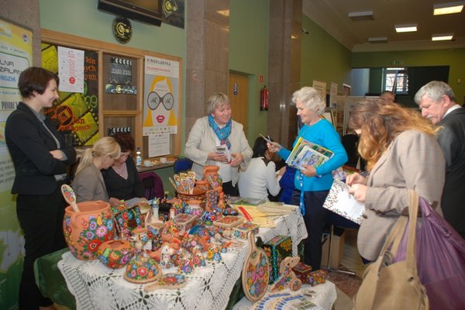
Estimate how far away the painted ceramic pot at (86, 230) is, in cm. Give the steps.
Edge pixels: (90, 201), (89, 260)
Real size: about 26.4 cm
Apparent size = sqrt((90 - 89)^2 + (260 - 201)^2) = 59 px
Focal length: about 360 px
Depth = focal length * real size / apparent size = 360 * 26.4 / 59 = 161.1 cm
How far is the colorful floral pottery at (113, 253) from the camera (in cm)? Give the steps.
Edge pixels: (96, 253), (134, 253)
Real size: about 16.4 cm
Apparent size = 134 - 96 = 38 px
Depth = focal length * real size / apparent size = 360 * 16.4 / 38 = 155.4 cm
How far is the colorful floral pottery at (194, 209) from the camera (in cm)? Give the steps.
Edge pixels: (184, 209), (203, 209)
Real size: about 11.1 cm
Apparent size = 203 - 184 = 19 px
Depth = focal length * real size / apparent size = 360 * 11.1 / 19 = 210.3 cm
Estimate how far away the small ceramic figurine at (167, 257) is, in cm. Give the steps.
Edge pixels: (167, 244), (166, 268)
Real size: about 10.4 cm
Apparent size = sqrt((167 - 166)^2 + (268 - 244)^2) = 24 px
Depth = focal length * real size / apparent size = 360 * 10.4 / 24 = 156.0 cm
